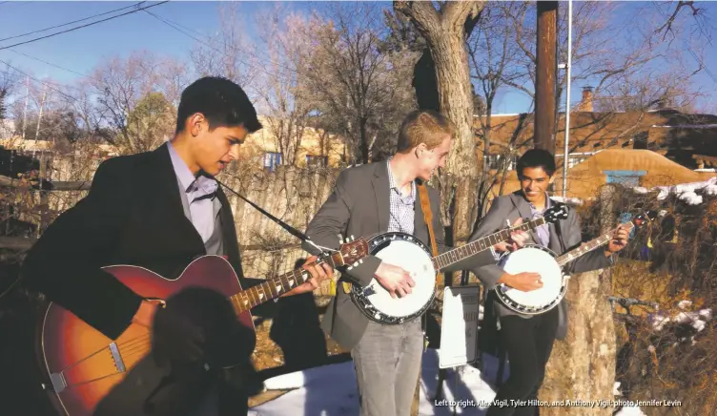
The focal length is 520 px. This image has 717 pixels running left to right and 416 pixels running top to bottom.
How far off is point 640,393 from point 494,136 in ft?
65.6

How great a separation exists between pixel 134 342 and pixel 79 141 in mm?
8038

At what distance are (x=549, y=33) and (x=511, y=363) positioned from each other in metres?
4.28

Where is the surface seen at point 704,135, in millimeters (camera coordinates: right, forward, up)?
(16166, 24422, 3412)

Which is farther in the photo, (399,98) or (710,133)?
(710,133)

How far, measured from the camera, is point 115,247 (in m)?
1.98

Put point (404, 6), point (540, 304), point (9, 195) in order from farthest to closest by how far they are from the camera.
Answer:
point (404, 6), point (9, 195), point (540, 304)

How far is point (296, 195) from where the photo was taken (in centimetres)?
801

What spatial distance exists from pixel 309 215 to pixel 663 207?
469 centimetres

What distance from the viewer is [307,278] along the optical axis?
102 inches

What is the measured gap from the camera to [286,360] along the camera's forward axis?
239 inches

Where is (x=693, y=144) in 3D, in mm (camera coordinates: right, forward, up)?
(15756, 24547, 2981)

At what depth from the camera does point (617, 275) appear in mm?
5691

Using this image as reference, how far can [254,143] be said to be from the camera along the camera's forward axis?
22906 mm

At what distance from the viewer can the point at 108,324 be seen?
1.93 metres

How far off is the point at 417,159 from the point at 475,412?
2440 millimetres

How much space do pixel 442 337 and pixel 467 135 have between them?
16.4 feet

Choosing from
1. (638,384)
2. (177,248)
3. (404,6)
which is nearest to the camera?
(177,248)

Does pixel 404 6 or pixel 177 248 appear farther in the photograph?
pixel 404 6

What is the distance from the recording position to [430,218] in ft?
9.98

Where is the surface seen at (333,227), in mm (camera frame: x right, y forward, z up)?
(-132, 2729, -102)

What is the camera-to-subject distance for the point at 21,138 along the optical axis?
9836 millimetres
